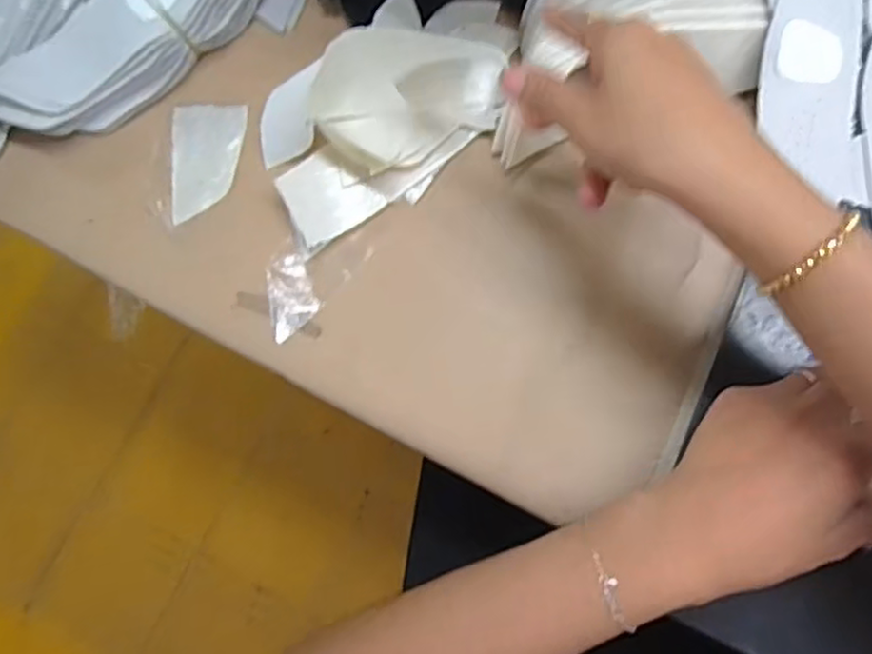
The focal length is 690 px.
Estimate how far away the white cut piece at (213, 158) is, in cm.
42.8
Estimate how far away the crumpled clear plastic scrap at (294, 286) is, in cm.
40.5
